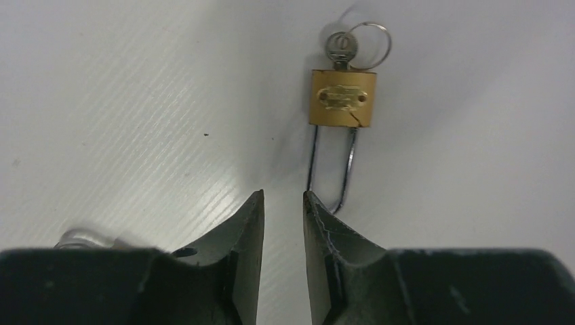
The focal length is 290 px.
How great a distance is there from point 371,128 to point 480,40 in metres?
0.066

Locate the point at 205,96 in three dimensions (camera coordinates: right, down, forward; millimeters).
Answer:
(-40, -33, 146)

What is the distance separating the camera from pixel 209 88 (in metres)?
0.144

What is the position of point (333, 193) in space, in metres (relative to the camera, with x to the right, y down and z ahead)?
(0.027, 0.017, 0.165)

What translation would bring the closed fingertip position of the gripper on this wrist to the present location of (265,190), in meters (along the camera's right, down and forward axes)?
(-0.010, -0.002, 0.014)

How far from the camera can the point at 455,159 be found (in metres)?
0.161

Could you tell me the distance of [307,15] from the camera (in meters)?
0.135

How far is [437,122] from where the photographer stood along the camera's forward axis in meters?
0.154

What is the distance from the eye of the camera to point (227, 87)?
144 millimetres

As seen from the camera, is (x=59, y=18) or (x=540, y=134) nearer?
(x=59, y=18)

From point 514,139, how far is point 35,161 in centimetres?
25.8

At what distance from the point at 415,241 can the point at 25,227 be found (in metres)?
0.228

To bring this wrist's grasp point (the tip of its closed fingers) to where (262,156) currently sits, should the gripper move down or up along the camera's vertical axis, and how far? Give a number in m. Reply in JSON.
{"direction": "up", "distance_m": 0.020}

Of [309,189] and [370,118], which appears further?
[309,189]

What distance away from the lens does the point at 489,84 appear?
0.487 feet

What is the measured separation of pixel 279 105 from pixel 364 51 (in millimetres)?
49

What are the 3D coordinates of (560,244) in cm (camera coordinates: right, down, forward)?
(17.2, 5.1, 18.3)

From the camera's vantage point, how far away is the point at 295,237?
17.4 centimetres

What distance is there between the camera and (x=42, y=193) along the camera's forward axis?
0.160 m

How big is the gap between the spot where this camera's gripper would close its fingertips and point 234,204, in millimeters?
33

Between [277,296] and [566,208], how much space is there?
184mm

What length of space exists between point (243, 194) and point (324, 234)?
0.271ft

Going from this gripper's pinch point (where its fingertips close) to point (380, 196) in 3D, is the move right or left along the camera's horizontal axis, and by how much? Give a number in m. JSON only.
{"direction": "right", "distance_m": 0.056}

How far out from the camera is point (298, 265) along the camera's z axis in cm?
18.1
